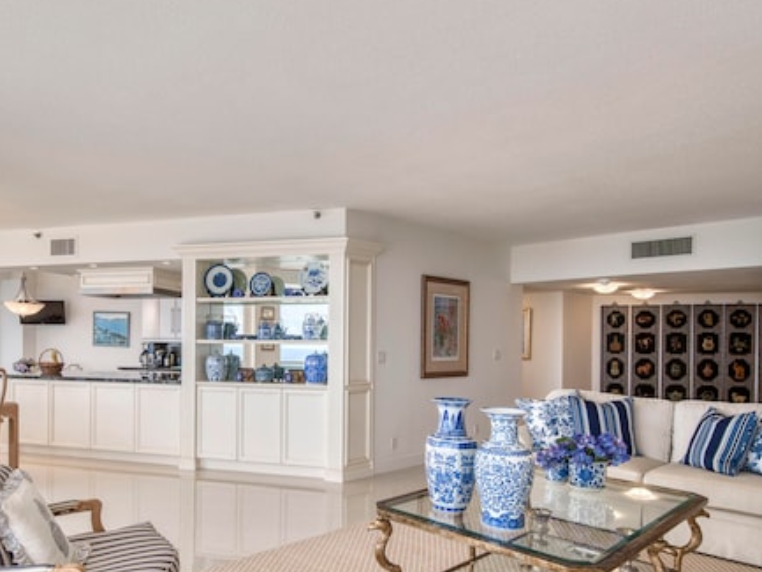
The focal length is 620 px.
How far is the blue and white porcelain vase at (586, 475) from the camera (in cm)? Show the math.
Opposite edges: (569, 475), (606, 475)
Real size ~ 18.0 cm
Size in the image = 606 - 569 = 37 px
Distance = focal length * real size / size in the image = 620 * 18.0 / 37 = 301.6 cm
